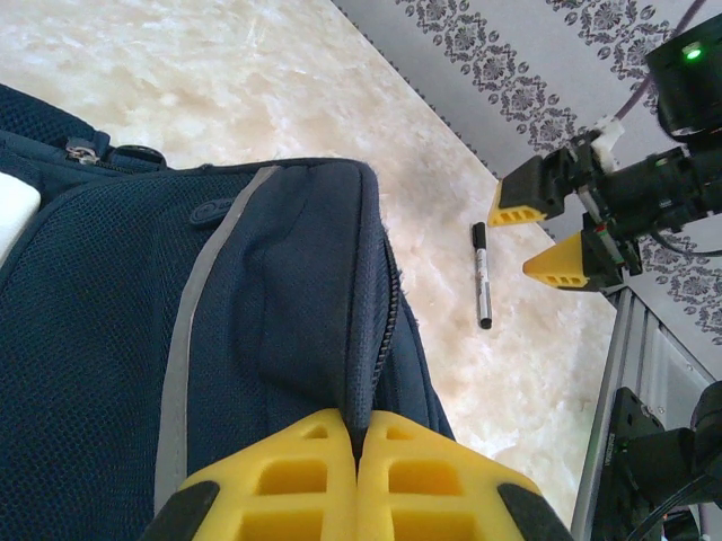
Which of the two, the backpack at (226, 327) or the surface at (473, 85), is further from the camera?
That would be the surface at (473, 85).
Where along the depth axis is the surface at (556, 476), counting from the camera? Give it in inches.
Close to 15.2 inches.
Is the surface at (176, 30) or is the surface at (51, 102) the farther one from the camera?
Farther: the surface at (176, 30)
The surface at (51, 102) from the backpack at (226, 327), distance? Give it in inches.
It's about 11.0 inches.
Measure the straight-line distance from the surface at (287, 115) to the surface at (176, 30). Give it in inches.
Just about 5.0 inches.
Relative to the camera, is the surface at (396, 35) nearer than the surface at (159, 120)? True or false?
False.
What's the distance from my viewpoint to the surface at (287, 115)? Give it in inches.
It's 17.3 inches away.
